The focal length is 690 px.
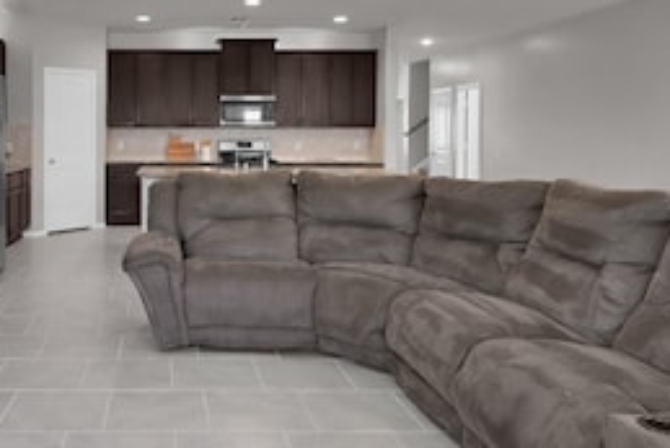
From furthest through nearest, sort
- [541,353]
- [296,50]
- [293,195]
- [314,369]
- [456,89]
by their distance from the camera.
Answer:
[456,89]
[296,50]
[293,195]
[314,369]
[541,353]

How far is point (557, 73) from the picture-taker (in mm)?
9031

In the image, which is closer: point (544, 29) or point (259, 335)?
point (259, 335)

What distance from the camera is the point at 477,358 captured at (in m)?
2.82

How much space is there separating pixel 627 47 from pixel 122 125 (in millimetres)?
5663

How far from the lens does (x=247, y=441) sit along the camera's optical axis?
2870mm

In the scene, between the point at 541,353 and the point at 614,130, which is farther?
the point at 614,130

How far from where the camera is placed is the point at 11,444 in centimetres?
259

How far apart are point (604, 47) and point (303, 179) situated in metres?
4.97

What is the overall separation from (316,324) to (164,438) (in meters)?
1.39

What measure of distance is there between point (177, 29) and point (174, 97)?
881 millimetres

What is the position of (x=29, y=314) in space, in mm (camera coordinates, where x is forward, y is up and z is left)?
(4383, -626, 2054)

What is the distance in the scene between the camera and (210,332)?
3.96 meters

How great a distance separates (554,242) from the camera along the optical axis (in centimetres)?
349

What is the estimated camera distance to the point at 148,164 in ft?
28.3

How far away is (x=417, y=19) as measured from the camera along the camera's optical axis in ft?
28.1

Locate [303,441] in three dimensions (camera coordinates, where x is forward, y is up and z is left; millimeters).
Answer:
(2938, -859, 161)

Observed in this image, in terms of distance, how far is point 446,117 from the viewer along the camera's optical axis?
1227 centimetres

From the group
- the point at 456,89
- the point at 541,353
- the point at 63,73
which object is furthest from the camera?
the point at 456,89

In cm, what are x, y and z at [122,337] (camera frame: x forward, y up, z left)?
(406, -69, 129)

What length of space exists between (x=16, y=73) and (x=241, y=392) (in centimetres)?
547

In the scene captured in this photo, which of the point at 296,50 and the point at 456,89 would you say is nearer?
the point at 296,50

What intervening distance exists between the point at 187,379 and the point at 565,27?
7034mm
